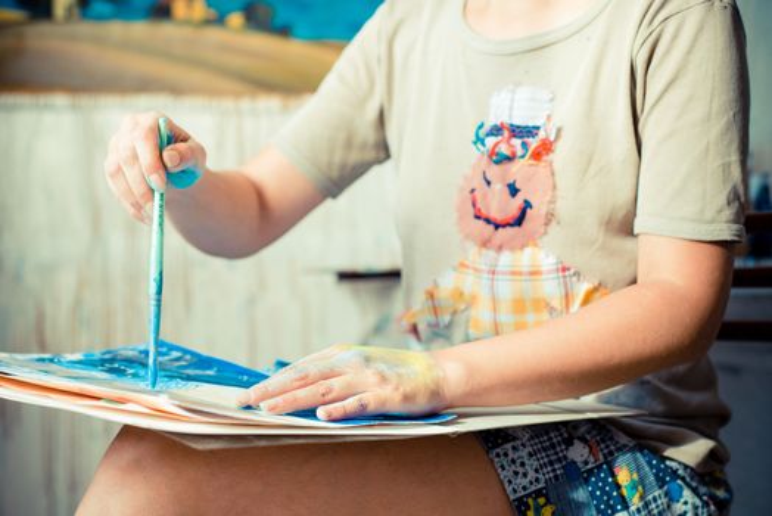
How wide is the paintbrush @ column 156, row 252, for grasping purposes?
1.0 centimeters.
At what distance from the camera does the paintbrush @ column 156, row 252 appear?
118.1 centimeters.
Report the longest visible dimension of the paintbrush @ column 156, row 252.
22.0 centimeters.
